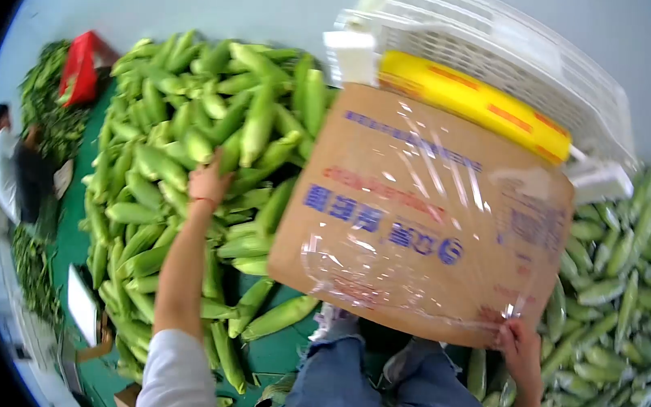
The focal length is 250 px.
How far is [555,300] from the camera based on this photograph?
0.386 meters

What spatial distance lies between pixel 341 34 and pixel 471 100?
0.253m

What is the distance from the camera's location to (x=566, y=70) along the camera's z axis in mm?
198

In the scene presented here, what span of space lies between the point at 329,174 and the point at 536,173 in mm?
358

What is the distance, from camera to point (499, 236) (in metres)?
0.317

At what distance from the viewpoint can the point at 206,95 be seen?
25.14 inches

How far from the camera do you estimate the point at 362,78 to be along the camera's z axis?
36.5cm

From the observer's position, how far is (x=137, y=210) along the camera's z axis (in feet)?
1.726

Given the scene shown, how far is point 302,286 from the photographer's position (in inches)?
13.74

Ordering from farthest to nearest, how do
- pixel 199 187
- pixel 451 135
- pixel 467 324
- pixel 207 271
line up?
pixel 207 271
pixel 199 187
pixel 451 135
pixel 467 324

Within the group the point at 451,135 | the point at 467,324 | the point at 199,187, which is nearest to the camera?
the point at 467,324

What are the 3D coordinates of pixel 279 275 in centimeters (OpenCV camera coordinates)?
(-6.8, 10.6, 35.2)

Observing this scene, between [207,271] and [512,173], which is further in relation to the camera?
[207,271]

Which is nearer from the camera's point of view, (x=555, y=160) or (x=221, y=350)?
(x=555, y=160)

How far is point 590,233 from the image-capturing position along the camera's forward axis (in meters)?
0.427

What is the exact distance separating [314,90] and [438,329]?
582mm

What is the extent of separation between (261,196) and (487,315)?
51.9cm

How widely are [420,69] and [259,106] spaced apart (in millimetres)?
367

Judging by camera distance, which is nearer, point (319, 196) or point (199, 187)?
point (319, 196)

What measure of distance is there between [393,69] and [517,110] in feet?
0.824

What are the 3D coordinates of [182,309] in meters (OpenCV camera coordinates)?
(-0.198, 0.143, 0.276)

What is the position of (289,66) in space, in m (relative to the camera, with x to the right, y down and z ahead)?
(-0.113, -0.393, 0.644)

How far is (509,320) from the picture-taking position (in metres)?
0.277
